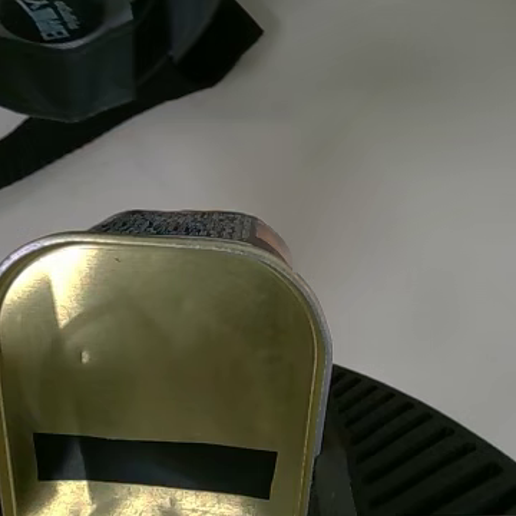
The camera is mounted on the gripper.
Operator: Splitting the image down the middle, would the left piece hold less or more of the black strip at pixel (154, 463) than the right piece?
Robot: More.
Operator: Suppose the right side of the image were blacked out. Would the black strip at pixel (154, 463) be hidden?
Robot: No.
